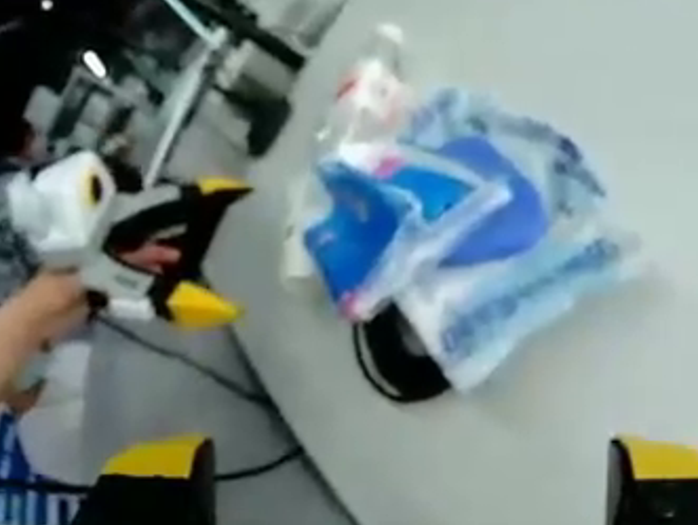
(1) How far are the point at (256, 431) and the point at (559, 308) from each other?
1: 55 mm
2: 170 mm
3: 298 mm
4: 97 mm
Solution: 3
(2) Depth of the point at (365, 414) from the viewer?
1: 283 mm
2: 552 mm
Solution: 1
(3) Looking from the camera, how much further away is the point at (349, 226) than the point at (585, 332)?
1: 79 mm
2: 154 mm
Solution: 1
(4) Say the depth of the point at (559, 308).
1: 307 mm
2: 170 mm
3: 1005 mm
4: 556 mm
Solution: 2
